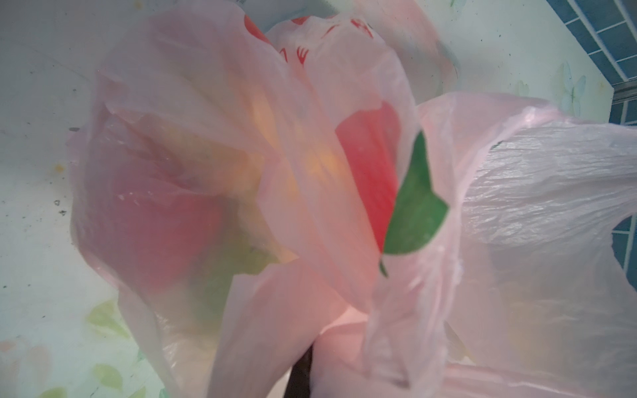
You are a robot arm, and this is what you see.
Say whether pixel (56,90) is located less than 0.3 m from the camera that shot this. Yes.
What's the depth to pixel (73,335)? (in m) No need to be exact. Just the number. 0.16
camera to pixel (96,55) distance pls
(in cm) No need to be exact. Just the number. 15
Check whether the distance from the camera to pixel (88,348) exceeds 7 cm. Yes.
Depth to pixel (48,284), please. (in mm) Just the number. 149
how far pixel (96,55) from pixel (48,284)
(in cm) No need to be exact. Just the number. 15
